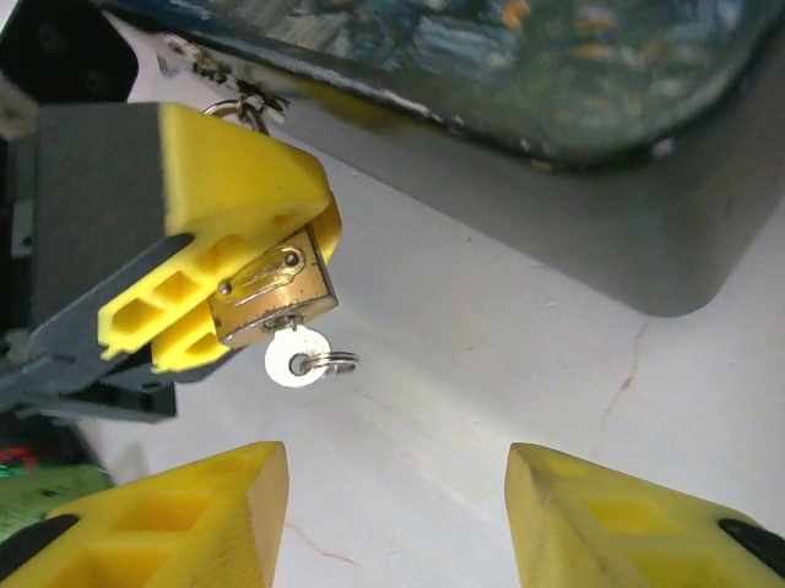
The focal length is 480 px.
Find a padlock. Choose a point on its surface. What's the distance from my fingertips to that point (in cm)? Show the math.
Where the fingertips would meet: pixel (396, 466), depth ≈ 9.4 cm
Padlock: pixel (272, 292), depth ≈ 11.4 cm
Forward = object depth - fingertip depth = 11.4 - 9.4 = 2.0 cm
Right of the fingertips ≈ -2.9 cm
Down from the fingertips ≈ -3.4 cm
Total distance = sqrt(forward^2 + right^2 + down^2) = sqrt(2.0^2 + (-2.9)^2 + (-3.4)^2) = 4.9 cm
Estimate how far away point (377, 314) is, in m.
0.197
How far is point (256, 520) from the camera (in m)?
0.077
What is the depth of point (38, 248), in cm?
10.0
